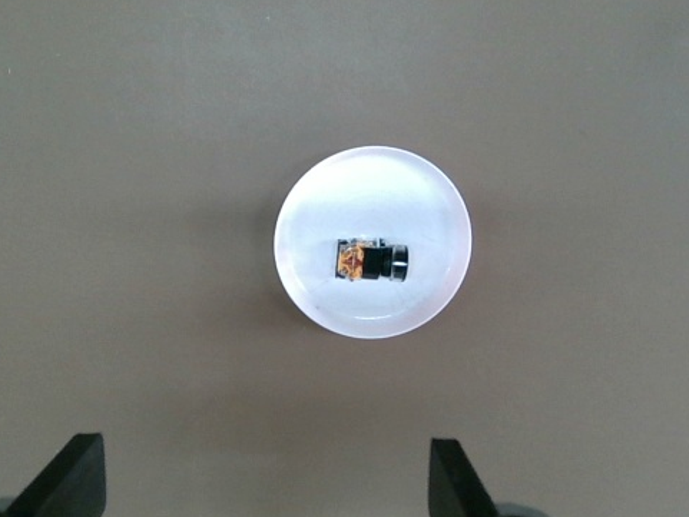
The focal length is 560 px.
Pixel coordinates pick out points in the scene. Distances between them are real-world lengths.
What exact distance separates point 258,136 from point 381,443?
34.2 cm

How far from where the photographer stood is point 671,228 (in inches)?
21.95

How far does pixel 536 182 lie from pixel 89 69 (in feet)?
1.409

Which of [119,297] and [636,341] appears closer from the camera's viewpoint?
[119,297]

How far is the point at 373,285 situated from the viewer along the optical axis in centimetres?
55.2

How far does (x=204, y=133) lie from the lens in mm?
507

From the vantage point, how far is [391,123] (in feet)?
1.695

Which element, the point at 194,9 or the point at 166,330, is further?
the point at 166,330

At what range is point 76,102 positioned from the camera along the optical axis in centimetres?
49.3

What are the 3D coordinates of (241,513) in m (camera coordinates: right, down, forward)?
(-0.114, 0.280, 0.605)

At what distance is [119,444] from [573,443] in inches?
19.06

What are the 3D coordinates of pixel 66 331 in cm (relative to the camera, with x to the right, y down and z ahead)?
(-28.2, 7.4, 54.4)

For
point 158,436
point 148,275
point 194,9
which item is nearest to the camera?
point 194,9

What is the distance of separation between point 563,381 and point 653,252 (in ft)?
0.514

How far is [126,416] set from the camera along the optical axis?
1.869ft

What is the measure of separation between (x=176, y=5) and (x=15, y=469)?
0.508m

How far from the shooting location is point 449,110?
517 mm

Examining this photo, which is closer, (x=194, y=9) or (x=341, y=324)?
(x=194, y=9)

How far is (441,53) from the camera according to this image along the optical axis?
0.504m

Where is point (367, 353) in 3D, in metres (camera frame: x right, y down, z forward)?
(0.023, 0.096, 0.569)

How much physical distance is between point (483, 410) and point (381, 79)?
352mm

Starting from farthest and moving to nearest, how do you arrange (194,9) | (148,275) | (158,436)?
(158,436)
(148,275)
(194,9)

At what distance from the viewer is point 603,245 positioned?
558mm
